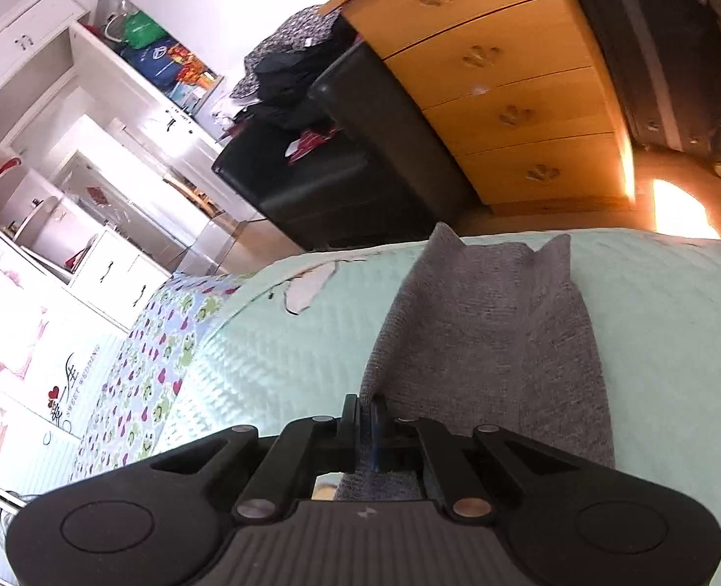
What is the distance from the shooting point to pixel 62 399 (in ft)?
4.71

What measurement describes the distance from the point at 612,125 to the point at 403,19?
429mm

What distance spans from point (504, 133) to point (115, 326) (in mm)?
1969

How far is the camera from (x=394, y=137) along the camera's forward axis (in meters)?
0.76

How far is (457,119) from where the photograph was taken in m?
0.69

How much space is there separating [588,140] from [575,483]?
28.75 inches

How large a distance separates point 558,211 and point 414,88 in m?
0.43

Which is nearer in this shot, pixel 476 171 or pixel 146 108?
pixel 476 171

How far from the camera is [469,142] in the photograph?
731mm

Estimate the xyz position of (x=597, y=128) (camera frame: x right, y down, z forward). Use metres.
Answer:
(0.441, -0.319, 0.538)

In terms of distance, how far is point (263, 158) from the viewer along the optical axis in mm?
1157

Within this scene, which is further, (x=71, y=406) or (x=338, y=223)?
(x=71, y=406)

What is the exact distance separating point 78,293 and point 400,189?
68.89 inches

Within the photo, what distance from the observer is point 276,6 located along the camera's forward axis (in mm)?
1075

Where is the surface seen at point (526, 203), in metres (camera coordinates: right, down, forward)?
(0.405, -0.225, 0.821)

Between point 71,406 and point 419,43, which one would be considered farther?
point 71,406

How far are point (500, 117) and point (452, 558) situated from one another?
2.478 feet

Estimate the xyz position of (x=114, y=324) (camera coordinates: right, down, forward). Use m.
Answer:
(-1.336, 0.150, 1.664)

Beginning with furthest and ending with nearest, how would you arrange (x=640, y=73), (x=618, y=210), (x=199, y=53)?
(x=199, y=53), (x=618, y=210), (x=640, y=73)

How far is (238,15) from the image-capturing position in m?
1.16

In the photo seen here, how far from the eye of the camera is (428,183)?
2.802 ft

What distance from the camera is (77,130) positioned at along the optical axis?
1986mm

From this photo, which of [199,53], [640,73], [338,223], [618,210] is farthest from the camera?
[199,53]
